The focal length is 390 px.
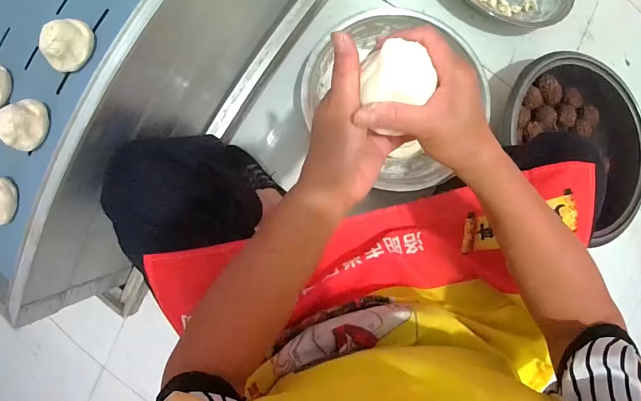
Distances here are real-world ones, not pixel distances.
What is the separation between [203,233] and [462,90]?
1.017 ft

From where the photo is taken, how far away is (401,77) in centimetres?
25.6

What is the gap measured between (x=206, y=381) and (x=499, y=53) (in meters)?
0.935

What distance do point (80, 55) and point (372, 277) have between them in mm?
465

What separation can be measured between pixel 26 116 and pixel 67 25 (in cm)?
11.8

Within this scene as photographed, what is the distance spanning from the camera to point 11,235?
1.361ft

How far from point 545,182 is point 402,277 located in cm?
22.4

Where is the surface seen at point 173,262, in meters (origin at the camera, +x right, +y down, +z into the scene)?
(-0.164, 0.068, 0.406)

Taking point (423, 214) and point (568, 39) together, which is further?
point (568, 39)

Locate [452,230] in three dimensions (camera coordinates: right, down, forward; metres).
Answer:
(0.177, 0.039, 0.497)

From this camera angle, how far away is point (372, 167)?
0.320 meters

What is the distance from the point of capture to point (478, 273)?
18.25 inches

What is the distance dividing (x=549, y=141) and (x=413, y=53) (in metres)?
0.353

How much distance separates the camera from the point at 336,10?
834 millimetres

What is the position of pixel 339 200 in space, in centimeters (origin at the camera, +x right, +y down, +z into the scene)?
(1.5, 0.0, 29.5)

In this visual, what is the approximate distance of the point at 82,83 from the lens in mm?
414

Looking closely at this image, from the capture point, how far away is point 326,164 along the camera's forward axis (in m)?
0.279

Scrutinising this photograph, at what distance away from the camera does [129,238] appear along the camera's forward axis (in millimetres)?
424

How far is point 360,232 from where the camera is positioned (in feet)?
1.715
